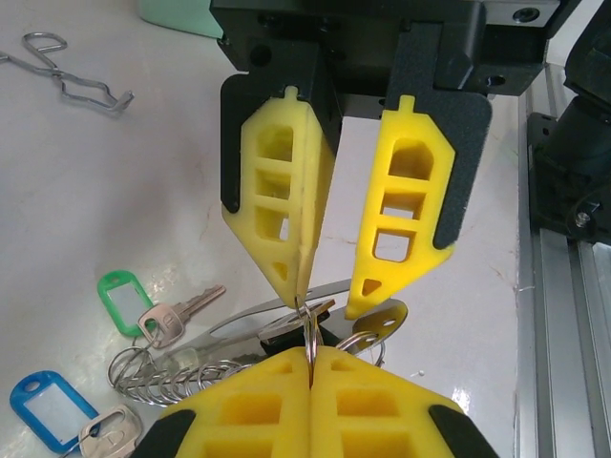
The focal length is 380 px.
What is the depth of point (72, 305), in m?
0.216
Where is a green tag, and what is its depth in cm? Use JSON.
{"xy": [121, 293], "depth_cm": 22.4}
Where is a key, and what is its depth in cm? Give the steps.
Position in the image: (170, 319)
Endpoints: (145, 335), (224, 288)
Size in pixels = √((224 − 145)² + (335 − 288)²) = 92 px
True size ≈ 5.2 cm
Distance = focal length × true size / size in pixels = 380 × 5.2 / 92 = 21.5 cm
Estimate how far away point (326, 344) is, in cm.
10.9
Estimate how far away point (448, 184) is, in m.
0.095
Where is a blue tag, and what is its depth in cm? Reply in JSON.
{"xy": [55, 412], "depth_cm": 17.6}
